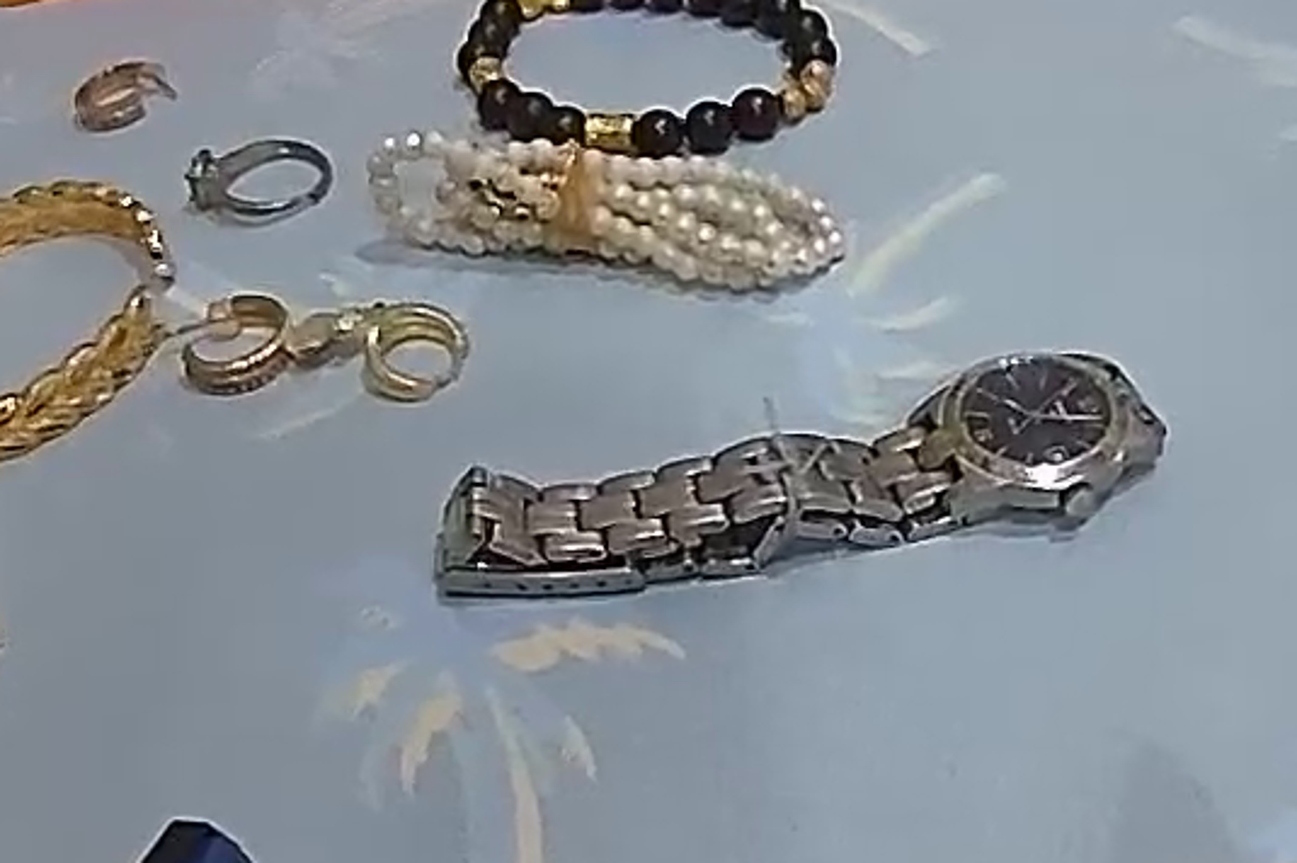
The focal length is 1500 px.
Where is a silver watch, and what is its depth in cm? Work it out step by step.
Location: (820, 478)
Edge pixels: (436, 537), (1159, 420)
Span in pixels = sqrt((1159 - 436)^2 + (537 - 420)^2) = 732 px
Actual span: about 8.9 cm
Distance = focal length * actual span / span in pixels = 1500 * 8.9 / 732 = 18.2 cm
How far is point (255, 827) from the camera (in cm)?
15.3
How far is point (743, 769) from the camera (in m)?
0.158
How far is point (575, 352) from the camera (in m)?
0.207
